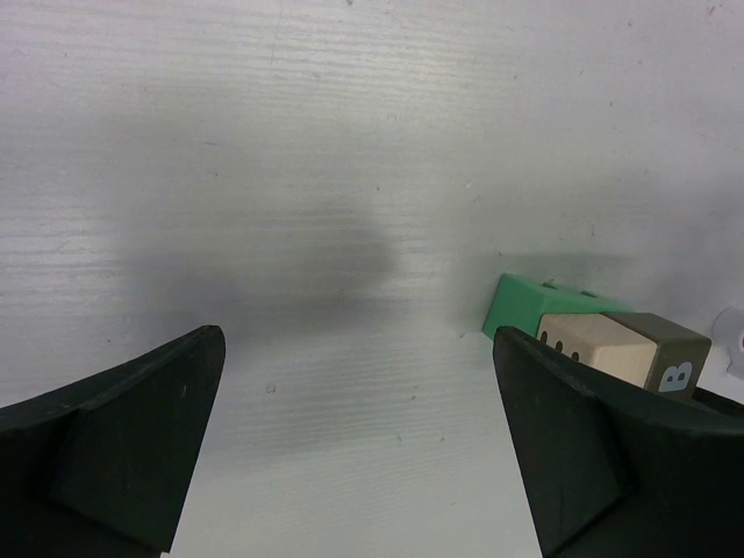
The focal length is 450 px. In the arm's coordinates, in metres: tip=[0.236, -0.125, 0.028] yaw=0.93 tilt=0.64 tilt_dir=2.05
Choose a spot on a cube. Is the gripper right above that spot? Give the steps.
Cube: at (593, 348)
Going straight down, the gripper lands at: (332, 325)
Offset right in the image ≈ 0.076 m
Offset up in the image ≈ 0.002 m
Image right, in the arm's axes = (cos(yaw), sin(yaw)) = (cos(0.93), sin(0.93)) = (0.598, 0.802)
Image up, in the arm's axes = (-sin(yaw), cos(yaw)) = (-0.802, 0.598)
Move = offset right × image right + offset up × image up = 0.076 × (0.598, 0.802) + 0.002 × (-0.802, 0.598) = (0.044, 0.062) m
Target = tip + move = (0.236, -0.125) + (0.044, 0.062) = (0.280, -0.063) m
Distance to move = √(0.044² + 0.062²) = 0.076 m
Lined up (within 0.02 m)? 0.076 ≥ 0.02, so no
